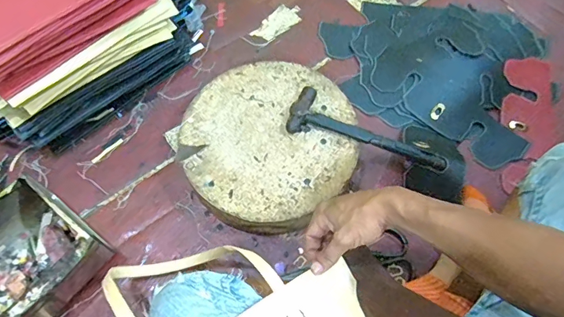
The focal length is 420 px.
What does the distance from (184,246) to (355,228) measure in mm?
328

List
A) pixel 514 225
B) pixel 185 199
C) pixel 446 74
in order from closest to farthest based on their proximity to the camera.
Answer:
pixel 514 225
pixel 185 199
pixel 446 74

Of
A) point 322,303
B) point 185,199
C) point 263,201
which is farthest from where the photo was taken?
point 185,199

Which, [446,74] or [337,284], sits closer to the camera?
[337,284]

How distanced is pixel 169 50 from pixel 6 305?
493 mm

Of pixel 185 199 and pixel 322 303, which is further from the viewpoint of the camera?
pixel 185 199

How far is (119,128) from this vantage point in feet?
2.600

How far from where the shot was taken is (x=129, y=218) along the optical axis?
28.16 inches

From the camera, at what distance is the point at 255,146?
0.695 meters

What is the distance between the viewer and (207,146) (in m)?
0.695

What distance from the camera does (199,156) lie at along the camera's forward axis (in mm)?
685

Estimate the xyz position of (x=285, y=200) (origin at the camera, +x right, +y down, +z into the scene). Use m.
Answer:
(0.005, 0.064, 0.651)

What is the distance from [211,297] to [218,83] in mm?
393

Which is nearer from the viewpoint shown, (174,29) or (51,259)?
(51,259)

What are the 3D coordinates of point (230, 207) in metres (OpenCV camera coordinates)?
(-0.078, 0.073, 0.645)

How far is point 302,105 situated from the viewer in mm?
702

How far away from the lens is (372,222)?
1.547ft

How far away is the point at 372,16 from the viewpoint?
93.2cm

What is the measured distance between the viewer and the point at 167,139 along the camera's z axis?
2.558 ft

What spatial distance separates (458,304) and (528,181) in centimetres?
17.9

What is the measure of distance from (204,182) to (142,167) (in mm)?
163

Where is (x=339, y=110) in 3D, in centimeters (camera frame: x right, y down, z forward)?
(9.8, -8.3, 72.4)

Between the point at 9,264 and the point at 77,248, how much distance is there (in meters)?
0.177
